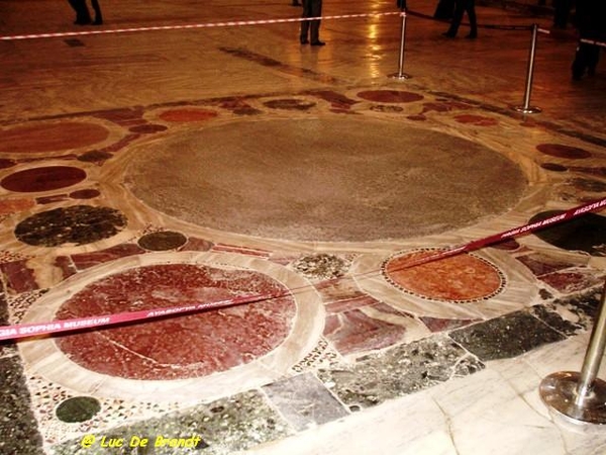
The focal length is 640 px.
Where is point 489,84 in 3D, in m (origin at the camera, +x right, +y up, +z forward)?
(2.45, 1.88, 8.35)

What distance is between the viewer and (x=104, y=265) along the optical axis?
144 inches

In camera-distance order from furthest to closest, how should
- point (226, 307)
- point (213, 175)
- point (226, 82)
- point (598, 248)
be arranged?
point (226, 82)
point (213, 175)
point (598, 248)
point (226, 307)

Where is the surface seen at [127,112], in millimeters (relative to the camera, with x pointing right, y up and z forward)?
(-1860, 1216, 6742)

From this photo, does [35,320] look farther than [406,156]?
No

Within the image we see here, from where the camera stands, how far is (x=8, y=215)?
4285 mm

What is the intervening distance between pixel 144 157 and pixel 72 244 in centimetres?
170

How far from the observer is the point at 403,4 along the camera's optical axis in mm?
10820

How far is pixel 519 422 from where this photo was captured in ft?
8.29

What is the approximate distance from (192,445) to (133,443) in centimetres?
22

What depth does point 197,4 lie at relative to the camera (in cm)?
1559

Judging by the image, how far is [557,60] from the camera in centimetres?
1013

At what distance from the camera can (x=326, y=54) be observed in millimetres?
10062

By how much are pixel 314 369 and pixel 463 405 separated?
0.65 meters

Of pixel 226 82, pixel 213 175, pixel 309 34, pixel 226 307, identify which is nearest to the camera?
pixel 226 307

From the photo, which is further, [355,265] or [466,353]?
[355,265]

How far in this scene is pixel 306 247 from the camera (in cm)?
394

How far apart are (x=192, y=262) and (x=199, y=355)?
3.04 feet

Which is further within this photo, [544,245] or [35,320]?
[544,245]

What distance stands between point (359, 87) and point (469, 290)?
5042 mm

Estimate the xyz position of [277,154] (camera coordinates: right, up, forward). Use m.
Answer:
(-0.23, 0.65, 5.62)

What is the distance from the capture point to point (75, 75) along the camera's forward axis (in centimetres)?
841

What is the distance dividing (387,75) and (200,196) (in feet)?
16.0
